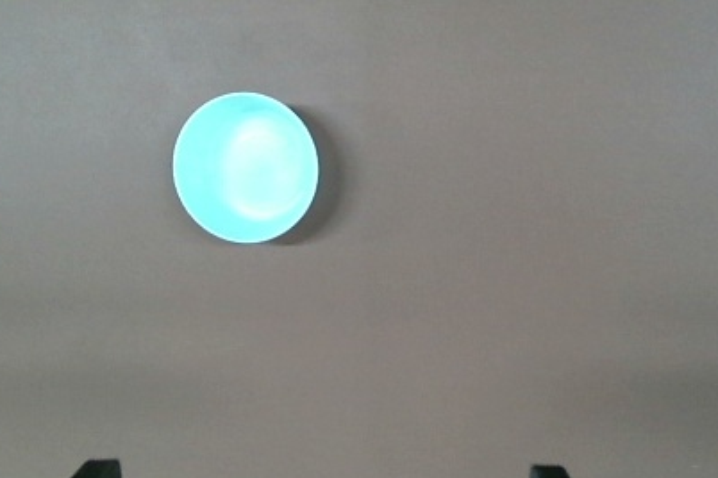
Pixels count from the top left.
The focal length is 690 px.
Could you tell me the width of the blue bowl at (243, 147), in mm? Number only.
117

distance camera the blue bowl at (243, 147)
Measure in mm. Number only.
589

